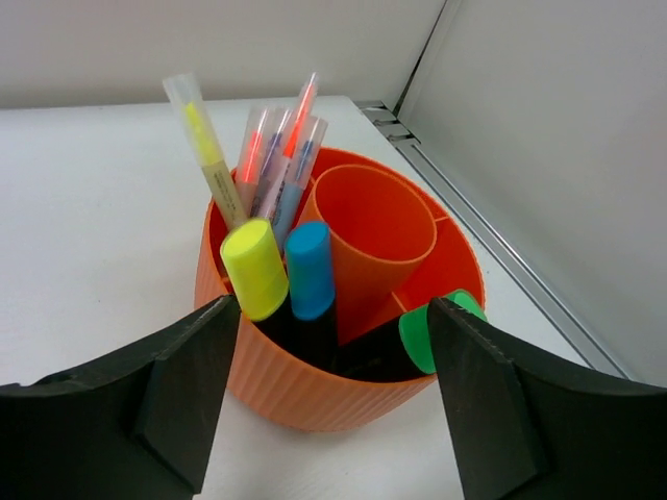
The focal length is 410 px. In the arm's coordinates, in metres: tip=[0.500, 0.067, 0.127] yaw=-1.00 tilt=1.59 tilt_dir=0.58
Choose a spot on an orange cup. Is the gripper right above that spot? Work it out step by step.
Orange cup: at (299, 396)
Going straight down, the gripper lands at: (302, 351)
Error right in the picture ≈ 0.002 m
Error up in the picture ≈ -0.016 m
Picture right, in the arm's axes = (cos(yaw), sin(yaw)) = (cos(-1.00), sin(-1.00)) = (0.540, -0.841)
Picture up, in the arm's axes = (-sin(yaw), cos(yaw)) = (0.841, 0.540)
Move = error right × picture right + error up × picture up = 0.002 × (0.540, -0.841) + (-0.016) × (0.841, 0.540) = (-0.012, -0.010) m
Goal = tip + move = (0.500, 0.067) + (-0.012, -0.010) = (0.488, 0.057) m
Length of the move = √((-0.012)² + (-0.010)²) = 0.016 m
Lined up (within 0.02 m)? 0.016 < 0.02, so yes
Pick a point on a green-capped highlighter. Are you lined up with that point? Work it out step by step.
Green-capped highlighter: at (392, 353)
Going straight down, the gripper lands at: (302, 351)
Error right in the picture ≈ 0.036 m
Error up in the picture ≈ -0.002 m
Picture right, in the arm's axes = (cos(yaw), sin(yaw)) = (cos(-1.00), sin(-1.00)) = (0.540, -0.841)
Picture up, in the arm's axes = (-sin(yaw), cos(yaw)) = (0.841, 0.540)
Move = error right × picture right + error up × picture up = 0.036 × (0.540, -0.841) + (-0.002) × (0.841, 0.540) = (0.018, -0.031) m
Goal = tip + move = (0.500, 0.067) + (0.018, -0.031) = (0.518, 0.036) m
Length of the move = √(0.018² + (-0.031)²) = 0.036 m
Lined up (within 0.02 m)? 0.036 ≥ 0.02, so no
